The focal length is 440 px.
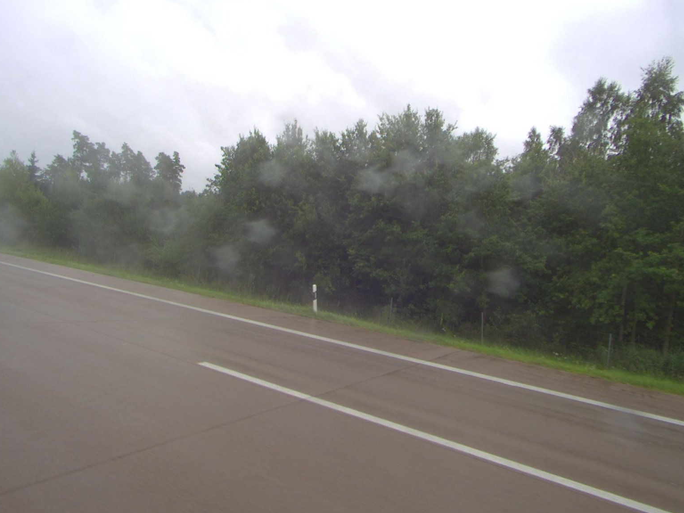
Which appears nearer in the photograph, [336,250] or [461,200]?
[461,200]

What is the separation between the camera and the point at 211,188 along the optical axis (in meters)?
42.4

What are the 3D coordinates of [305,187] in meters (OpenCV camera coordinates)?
(-2.82, -4.98, 33.32)

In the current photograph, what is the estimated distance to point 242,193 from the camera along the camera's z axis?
32517 mm

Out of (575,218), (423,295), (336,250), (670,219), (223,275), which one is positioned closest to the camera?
(670,219)

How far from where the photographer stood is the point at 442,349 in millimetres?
10404

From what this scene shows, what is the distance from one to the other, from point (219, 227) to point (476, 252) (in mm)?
21633

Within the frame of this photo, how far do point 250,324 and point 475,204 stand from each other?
18883 mm

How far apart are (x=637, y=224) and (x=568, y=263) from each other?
201 inches

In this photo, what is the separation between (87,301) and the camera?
10.1 meters

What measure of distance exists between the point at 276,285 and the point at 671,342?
25257mm

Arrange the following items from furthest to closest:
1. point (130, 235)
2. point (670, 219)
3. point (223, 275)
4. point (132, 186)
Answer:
1. point (132, 186)
2. point (130, 235)
3. point (223, 275)
4. point (670, 219)

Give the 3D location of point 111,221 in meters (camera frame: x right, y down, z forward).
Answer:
(-21.53, -3.13, 40.54)

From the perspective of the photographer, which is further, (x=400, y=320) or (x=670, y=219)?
(x=400, y=320)

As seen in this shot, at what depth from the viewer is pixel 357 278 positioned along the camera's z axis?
99.6 feet

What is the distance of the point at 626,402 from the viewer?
7249 mm

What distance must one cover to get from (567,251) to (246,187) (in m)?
21.5

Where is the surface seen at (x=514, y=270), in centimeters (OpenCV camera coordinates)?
(1022, 82, 2627)

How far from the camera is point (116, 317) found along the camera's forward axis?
849 cm

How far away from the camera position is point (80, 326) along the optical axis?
23.6ft

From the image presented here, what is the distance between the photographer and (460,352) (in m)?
10.1

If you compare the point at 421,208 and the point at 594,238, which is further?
the point at 421,208

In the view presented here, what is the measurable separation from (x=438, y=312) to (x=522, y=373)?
17.0m
